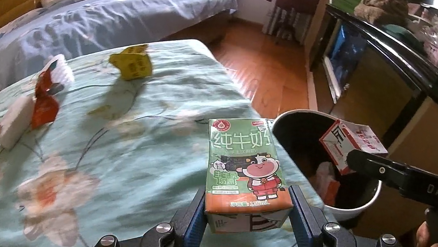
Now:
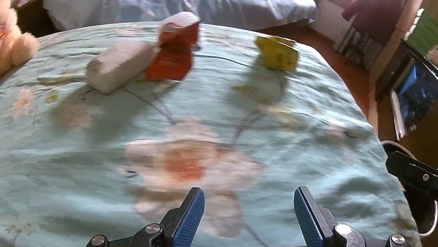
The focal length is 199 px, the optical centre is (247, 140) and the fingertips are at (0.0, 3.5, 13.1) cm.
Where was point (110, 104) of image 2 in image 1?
[11, 158]
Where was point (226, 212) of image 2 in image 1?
[68, 226]
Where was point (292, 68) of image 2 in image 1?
[148, 71]
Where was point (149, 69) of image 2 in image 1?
[33, 119]
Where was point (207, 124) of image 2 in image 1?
[61, 155]
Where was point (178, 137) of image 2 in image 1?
[44, 172]
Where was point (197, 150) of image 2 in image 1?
[53, 179]
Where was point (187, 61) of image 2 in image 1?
[54, 102]
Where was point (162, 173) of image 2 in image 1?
[35, 203]
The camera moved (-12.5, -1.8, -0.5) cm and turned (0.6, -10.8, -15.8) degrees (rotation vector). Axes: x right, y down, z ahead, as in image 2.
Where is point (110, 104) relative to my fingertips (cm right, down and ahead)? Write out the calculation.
In image 1: (11, 158)
Lens distortion: too large to triangulate
Estimated depth ≈ 16.2 cm
Right of the camera ≈ -13.7 cm
Down from the camera ≈ -3.5 cm
From the fingertips = (right, down, depth) - fingertips = (-13.7, -3.5, 16.2) - (0.0, 3.5, 13.1) = (-13.7, -7.0, 3.1) cm
Between the fingers? no
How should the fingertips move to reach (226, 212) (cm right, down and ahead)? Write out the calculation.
In image 1: (68, 226)
Lens distortion: too large to triangulate
Estimated depth ≈ 13.2 cm
Right of the camera ≈ -1.5 cm
Down from the camera ≈ 5.0 cm
From the fingertips = (right, down, depth) - fingertips = (-1.5, 5.0, 13.2) - (0.0, 3.5, 13.1) = (-1.5, 1.5, 0.1) cm
Between the fingers? maybe
